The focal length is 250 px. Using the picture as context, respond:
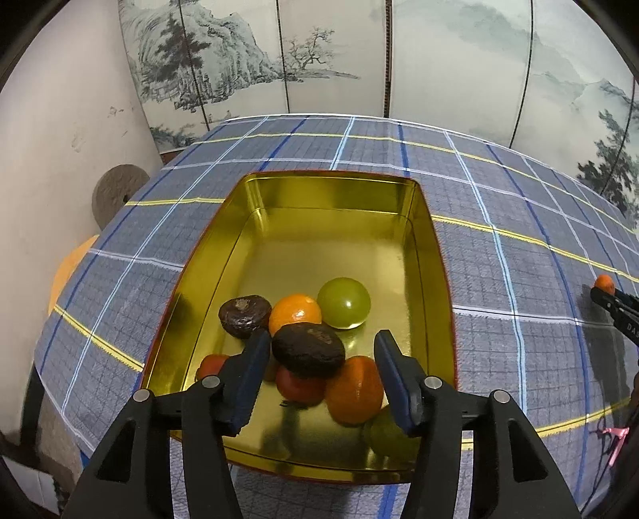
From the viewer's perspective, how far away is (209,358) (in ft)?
0.451

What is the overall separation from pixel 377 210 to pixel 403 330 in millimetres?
132

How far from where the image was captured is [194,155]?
0.402 meters

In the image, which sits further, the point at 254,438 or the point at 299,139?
the point at 299,139

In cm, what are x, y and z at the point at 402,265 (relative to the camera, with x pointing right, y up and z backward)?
(7.4, 0.4, -21.0)

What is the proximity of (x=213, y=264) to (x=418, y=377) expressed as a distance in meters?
0.177

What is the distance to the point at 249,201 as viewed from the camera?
0.243m

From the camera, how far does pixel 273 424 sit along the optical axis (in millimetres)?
136

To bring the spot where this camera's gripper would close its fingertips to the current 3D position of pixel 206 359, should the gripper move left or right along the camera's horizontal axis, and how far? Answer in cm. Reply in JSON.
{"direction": "left", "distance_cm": 7.2}

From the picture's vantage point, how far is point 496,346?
154 mm

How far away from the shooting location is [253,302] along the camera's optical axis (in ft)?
0.547

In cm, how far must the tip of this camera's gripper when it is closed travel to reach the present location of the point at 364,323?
5.9

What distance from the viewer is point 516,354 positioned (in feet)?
0.482

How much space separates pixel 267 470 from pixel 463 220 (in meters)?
0.289

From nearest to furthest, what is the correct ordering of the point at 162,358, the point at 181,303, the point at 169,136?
the point at 162,358
the point at 181,303
the point at 169,136

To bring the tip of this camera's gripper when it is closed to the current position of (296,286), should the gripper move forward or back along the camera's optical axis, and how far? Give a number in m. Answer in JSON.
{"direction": "forward", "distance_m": 0.072}

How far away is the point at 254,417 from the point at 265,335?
80mm

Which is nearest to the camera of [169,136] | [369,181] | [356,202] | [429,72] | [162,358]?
[162,358]

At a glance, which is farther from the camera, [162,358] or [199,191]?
[199,191]

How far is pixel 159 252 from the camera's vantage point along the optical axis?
0.239 m

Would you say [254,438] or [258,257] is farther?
[258,257]

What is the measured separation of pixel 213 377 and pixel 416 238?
7.97 inches

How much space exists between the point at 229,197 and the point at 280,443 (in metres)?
0.201

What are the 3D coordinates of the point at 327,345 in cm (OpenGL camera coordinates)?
(0.4, -3.8, -11.9)

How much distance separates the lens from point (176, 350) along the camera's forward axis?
0.143 metres

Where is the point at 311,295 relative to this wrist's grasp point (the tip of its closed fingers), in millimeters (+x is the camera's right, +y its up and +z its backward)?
(-7, 14, -66)

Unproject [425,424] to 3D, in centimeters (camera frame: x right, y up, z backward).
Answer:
(3.3, -4.8, -6.0)
